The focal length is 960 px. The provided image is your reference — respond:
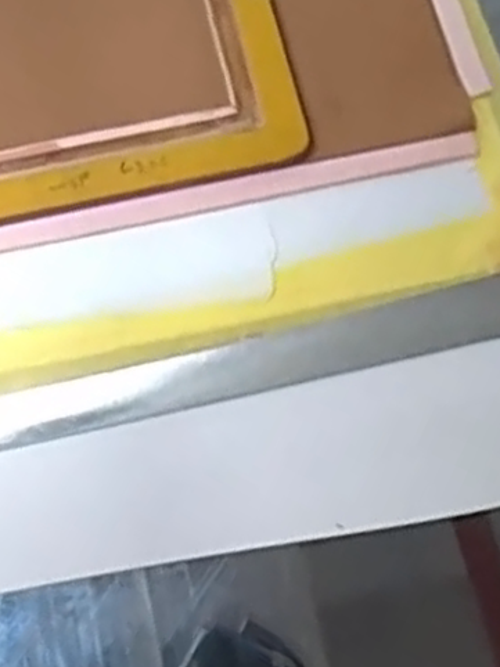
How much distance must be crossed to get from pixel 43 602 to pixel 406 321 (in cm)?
16.1

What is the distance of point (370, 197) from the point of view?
369 mm

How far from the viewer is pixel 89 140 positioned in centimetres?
36.8

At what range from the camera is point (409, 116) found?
0.379 metres

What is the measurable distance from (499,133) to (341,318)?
9.9cm

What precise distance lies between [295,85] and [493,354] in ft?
0.423

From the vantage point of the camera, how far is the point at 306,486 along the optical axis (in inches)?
13.11

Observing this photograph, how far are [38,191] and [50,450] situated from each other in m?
0.098

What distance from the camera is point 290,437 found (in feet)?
1.112

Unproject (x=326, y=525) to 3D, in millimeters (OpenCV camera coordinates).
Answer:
(26, 65, 330)

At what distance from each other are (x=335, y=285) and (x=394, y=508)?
8.3 cm

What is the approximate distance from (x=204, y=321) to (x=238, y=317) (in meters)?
0.013

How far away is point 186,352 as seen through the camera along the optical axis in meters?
0.346

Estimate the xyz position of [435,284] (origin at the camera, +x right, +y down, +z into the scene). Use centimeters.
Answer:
(6.7, -1.8, 35.8)

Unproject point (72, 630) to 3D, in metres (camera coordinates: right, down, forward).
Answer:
(-0.059, 0.099, 0.317)

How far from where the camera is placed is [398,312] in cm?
35.4

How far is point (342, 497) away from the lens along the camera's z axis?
33.2 centimetres

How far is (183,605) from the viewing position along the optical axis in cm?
32.0

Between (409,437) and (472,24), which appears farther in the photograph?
(472,24)
